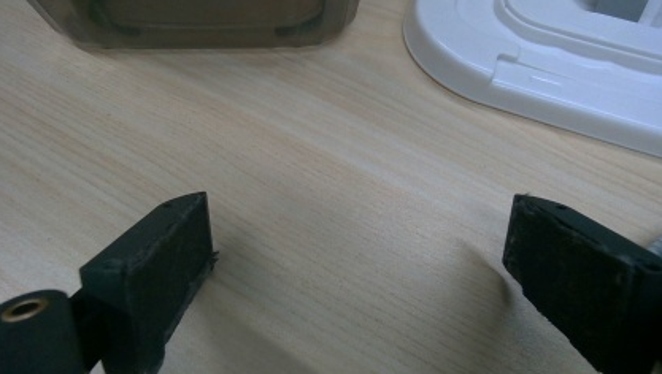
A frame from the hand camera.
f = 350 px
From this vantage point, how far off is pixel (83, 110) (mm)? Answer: ~126 millimetres
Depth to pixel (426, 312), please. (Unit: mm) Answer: ~96 millimetres
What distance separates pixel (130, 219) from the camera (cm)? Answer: ~10.6 centimetres
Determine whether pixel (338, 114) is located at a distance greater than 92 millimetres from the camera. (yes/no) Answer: Yes
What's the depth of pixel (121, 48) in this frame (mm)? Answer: ~143 millimetres
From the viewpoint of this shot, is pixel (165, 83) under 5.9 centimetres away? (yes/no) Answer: No
